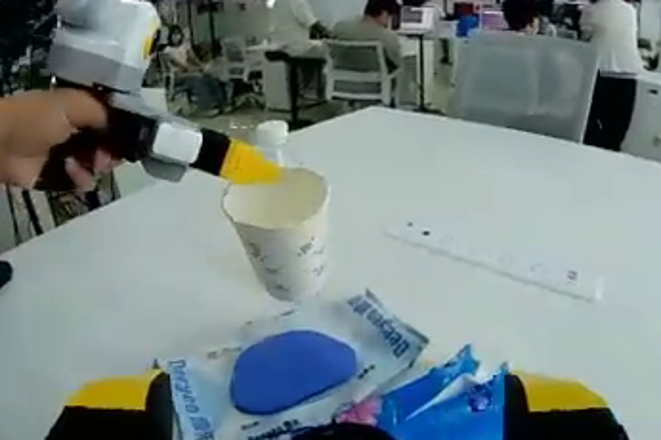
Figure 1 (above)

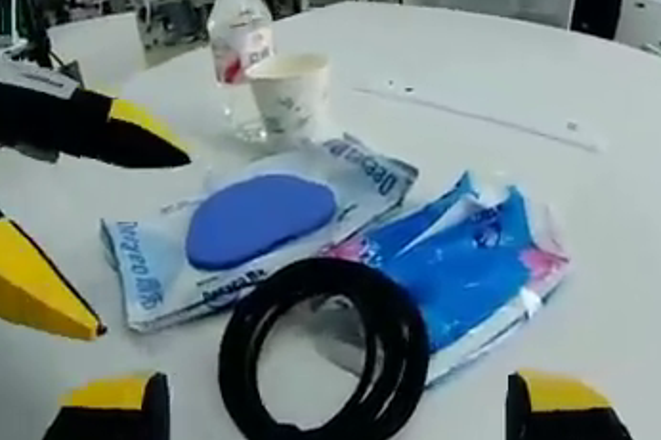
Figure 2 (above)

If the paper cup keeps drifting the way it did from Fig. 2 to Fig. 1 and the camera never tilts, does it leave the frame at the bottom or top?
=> bottom
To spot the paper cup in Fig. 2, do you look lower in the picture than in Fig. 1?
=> no
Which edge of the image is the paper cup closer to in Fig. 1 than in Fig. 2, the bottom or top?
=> bottom
